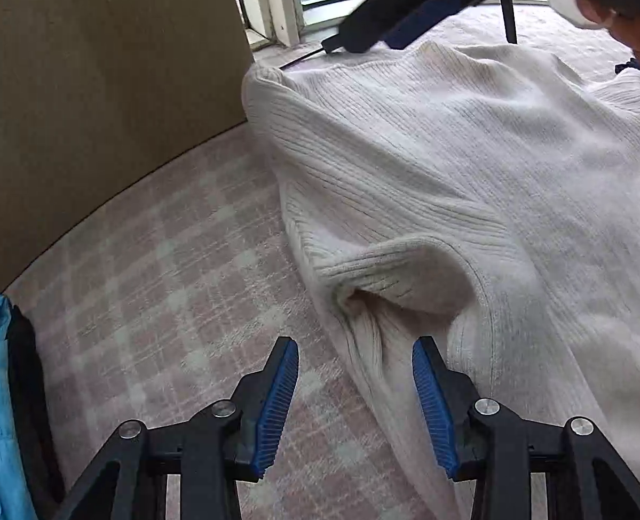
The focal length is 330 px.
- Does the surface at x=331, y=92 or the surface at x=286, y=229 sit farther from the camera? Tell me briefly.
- The surface at x=331, y=92 is further away.
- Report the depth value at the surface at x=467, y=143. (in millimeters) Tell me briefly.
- Roughly 203 millimeters from the viewpoint.
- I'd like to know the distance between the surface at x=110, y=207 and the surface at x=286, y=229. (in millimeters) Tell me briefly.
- approx 162 millimeters
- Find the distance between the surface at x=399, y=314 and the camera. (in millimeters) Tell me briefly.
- 144 millimeters from the camera.
